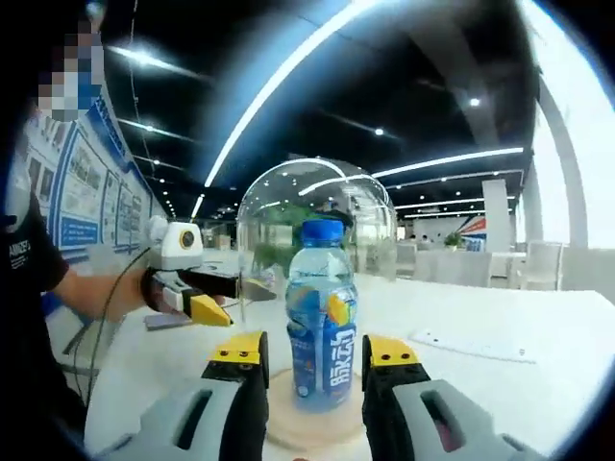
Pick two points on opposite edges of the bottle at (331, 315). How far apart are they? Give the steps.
Physical size ~ 6.1 cm
Edge pixels: (287, 315), (355, 315)
Apparent size = 355 - 287 = 68 px
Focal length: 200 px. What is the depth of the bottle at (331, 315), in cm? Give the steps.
Depth = focal length * physical size / apparent size = 200 * 6.1 / 68 = 17.9 cm
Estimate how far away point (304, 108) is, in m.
2.553
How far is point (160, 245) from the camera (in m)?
0.210
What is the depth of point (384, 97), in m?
2.198
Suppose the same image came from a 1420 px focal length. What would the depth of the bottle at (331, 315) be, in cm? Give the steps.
Depth = focal length * physical size / apparent size = 1420 * 6.1 / 68 = 127.4 cm
